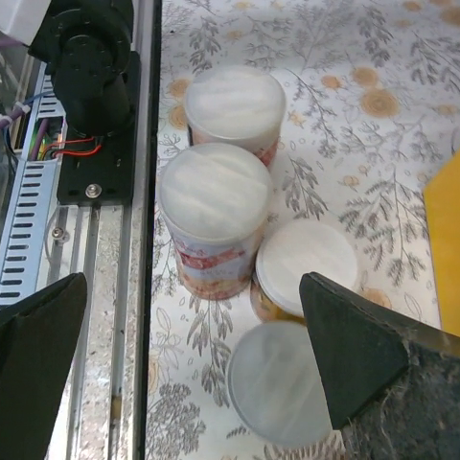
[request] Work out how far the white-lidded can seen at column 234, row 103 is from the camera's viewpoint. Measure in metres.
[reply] 0.238 metres
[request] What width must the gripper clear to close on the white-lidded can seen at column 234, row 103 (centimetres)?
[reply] 6.4 centimetres
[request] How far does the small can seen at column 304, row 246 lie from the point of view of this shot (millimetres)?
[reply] 243 millimetres
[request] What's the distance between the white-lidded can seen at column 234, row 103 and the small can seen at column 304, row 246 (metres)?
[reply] 0.102 metres
